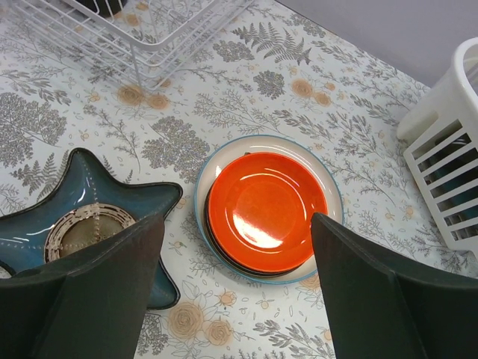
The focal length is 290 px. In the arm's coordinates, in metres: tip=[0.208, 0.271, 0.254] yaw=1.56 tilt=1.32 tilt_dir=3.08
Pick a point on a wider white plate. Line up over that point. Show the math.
Wider white plate: at (234, 149)
Spot straight below the gripper: (204, 279)
Error right in the image: about 0.031 m
Error up in the image: about 0.172 m
Image right, in the arm's axes = (cos(yaw), sin(yaw)) = (cos(1.56), sin(1.56)) = (0.011, 1.000)
Image up, in the arm's axes = (-sin(yaw), cos(yaw)) = (-1.000, 0.011)
Move = error right * image right + error up * image up = 0.031 * (0.011, 1.000) + 0.172 * (-1.000, 0.011) = (-0.172, 0.033) m
New position = tip + move = (0.208, 0.271) + (-0.172, 0.033) = (0.036, 0.304) m
Distance to move = sqrt((-0.172)^2 + 0.033^2) = 0.175 m
Already lined up (within 0.02 m)? 0.175 >= 0.02, so no
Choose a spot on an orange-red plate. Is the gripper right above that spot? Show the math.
Orange-red plate: at (264, 198)
Spot straight below the gripper: (204, 279)
Error right in the image: about 0.070 m
Error up in the image: about 0.098 m
Image right, in the arm's axes = (cos(yaw), sin(yaw)) = (cos(1.56), sin(1.56)) = (0.011, 1.000)
Image up, in the arm's axes = (-sin(yaw), cos(yaw)) = (-1.000, 0.011)
Move = error right * image right + error up * image up = 0.070 * (0.011, 1.000) + 0.098 * (-1.000, 0.011) = (-0.097, 0.071) m
New position = tip + move = (0.208, 0.271) + (-0.097, 0.071) = (0.111, 0.342) m
Distance to move = sqrt((-0.097)^2 + 0.071^2) = 0.120 m
Lined up (within 0.02 m)? 0.120 >= 0.02, so no
